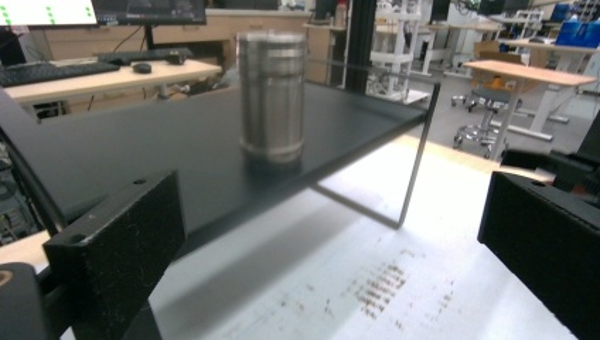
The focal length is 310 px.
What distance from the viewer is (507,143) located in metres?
2.27

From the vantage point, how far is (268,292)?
0.962 feet

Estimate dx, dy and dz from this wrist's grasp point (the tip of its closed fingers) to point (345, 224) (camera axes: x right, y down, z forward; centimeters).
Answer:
(4.8, 6.1, 27.4)

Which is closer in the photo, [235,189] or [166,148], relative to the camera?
[235,189]

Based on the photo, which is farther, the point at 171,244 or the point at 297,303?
the point at 297,303

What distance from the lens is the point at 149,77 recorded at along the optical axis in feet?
3.93

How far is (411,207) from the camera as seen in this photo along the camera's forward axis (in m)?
0.43

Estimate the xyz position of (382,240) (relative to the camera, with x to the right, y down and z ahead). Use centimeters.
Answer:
(9.8, 8.3, 36.5)

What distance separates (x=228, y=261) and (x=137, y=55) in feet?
4.87

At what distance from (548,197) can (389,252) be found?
0.29 meters

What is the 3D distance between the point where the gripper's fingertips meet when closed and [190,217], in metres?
0.08

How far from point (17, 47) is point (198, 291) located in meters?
1.52

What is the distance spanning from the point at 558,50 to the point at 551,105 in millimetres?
416

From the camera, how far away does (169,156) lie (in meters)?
0.21

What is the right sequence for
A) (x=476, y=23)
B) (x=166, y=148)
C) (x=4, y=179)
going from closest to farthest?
(x=166, y=148) → (x=4, y=179) → (x=476, y=23)

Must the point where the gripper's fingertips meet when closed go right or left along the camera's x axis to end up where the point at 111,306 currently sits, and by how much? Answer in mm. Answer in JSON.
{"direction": "left", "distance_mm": 45}

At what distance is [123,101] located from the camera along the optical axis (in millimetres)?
1750

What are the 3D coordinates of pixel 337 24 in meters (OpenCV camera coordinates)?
(0.318, -1.253, 2.636)

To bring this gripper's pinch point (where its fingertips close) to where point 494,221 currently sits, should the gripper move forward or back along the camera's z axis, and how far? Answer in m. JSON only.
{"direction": "back", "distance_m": 0.024}

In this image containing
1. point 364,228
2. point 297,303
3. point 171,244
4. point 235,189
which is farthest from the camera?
point 364,228

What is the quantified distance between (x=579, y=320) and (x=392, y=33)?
13.919 ft

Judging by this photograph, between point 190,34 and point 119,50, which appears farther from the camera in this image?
point 190,34

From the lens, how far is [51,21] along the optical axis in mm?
1204

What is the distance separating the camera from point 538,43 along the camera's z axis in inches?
89.90

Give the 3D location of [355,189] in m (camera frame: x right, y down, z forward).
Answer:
(0.083, 0.028, 0.463)

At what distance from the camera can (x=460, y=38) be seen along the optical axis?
13.239 feet

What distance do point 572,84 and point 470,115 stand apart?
187.8 cm
